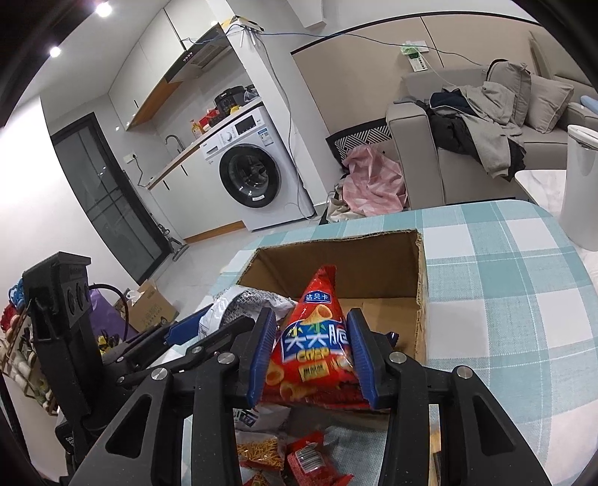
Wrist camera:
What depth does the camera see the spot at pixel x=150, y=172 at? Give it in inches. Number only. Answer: 80.0
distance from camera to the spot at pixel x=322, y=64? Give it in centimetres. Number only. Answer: 124.9
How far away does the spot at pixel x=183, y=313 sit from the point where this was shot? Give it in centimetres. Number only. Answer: 136.1
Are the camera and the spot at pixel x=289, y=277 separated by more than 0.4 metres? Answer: nope
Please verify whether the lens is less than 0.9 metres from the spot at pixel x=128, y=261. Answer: nope
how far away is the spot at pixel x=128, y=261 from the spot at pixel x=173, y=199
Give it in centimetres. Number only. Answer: 83.5
